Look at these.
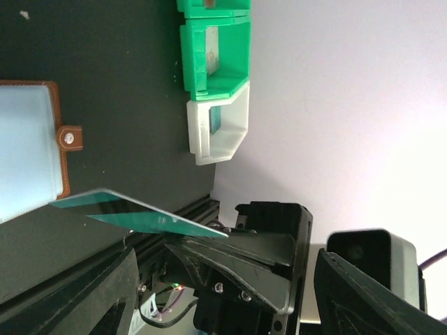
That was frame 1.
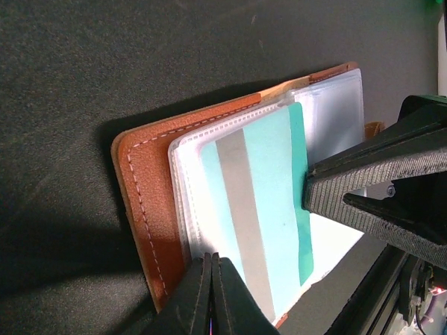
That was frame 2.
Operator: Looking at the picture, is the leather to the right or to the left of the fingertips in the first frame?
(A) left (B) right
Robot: (A) left
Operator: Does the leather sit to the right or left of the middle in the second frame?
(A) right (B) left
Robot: (B) left
